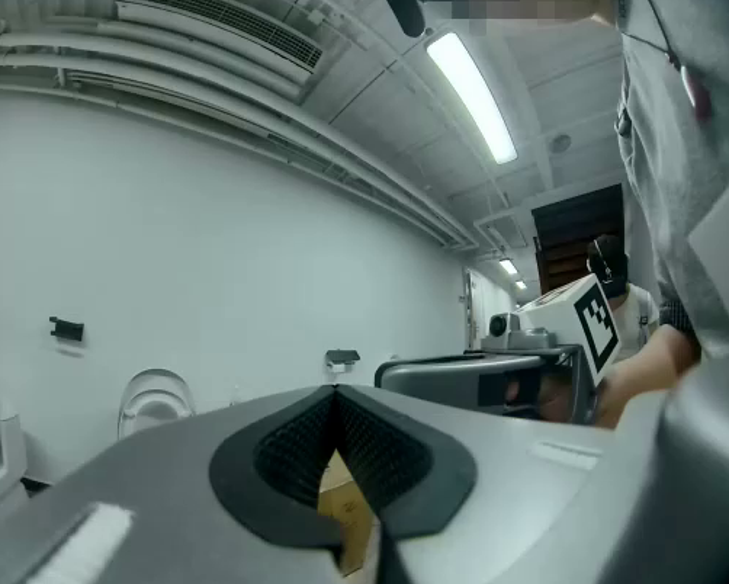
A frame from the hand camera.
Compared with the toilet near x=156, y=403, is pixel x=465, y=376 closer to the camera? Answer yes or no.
Yes
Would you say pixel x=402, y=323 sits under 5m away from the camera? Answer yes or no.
Yes
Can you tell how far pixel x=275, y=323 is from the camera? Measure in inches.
Approx. 54.2in
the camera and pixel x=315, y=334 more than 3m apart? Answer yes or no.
No
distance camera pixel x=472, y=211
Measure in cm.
Approx. 290.3cm
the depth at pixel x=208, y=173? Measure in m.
Approx. 1.129m
